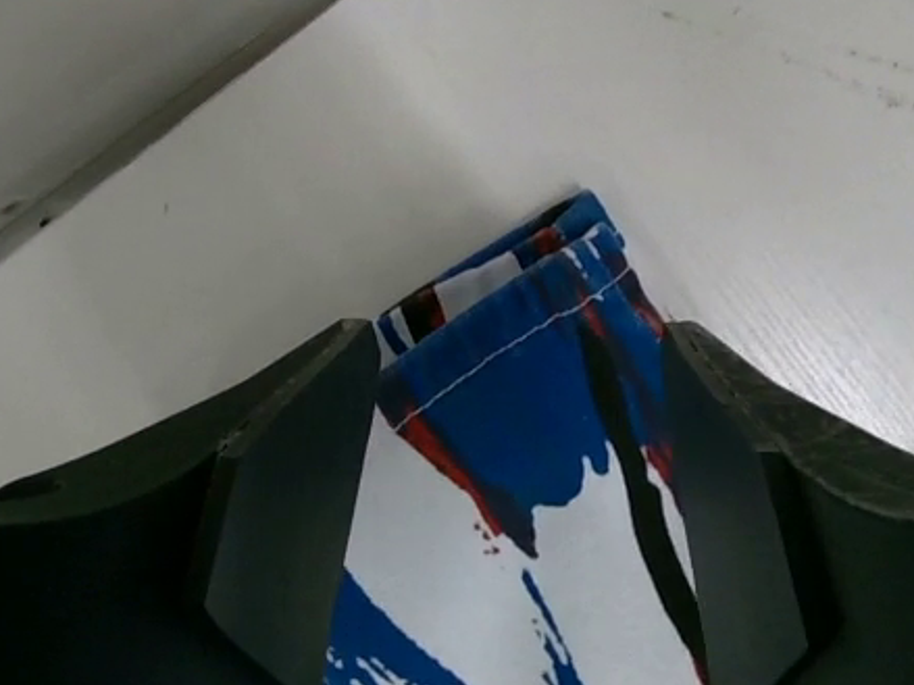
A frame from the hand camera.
Q: fingers to the fabric at (x=519, y=600) how far
(in cm)
A: Approximately 11.2 cm
